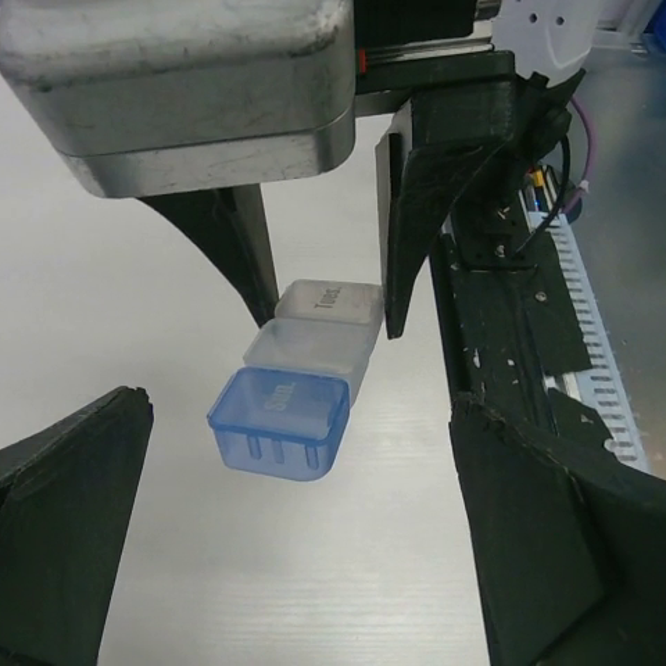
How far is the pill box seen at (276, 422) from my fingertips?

About 0.6 inches

